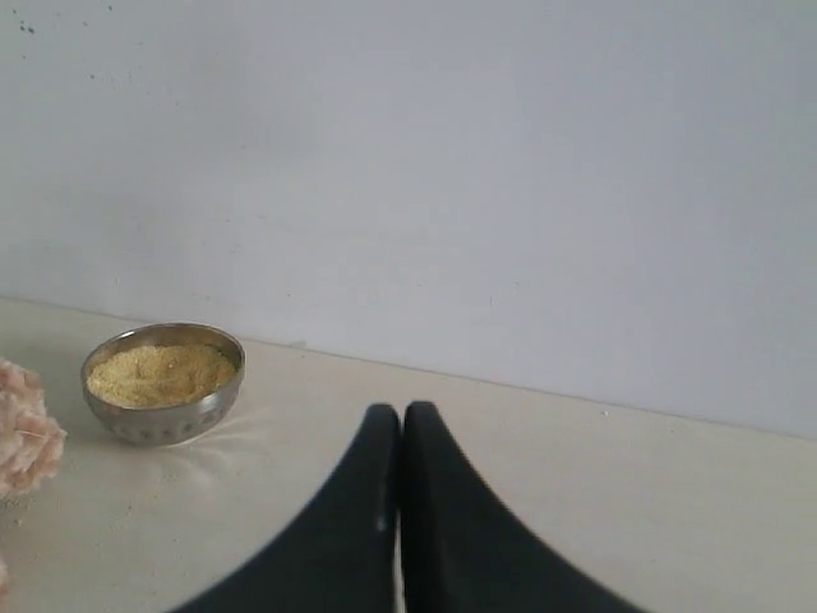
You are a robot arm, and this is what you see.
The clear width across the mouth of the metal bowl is 13cm.
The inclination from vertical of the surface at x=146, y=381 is 76°.
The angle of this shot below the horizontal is 28°.
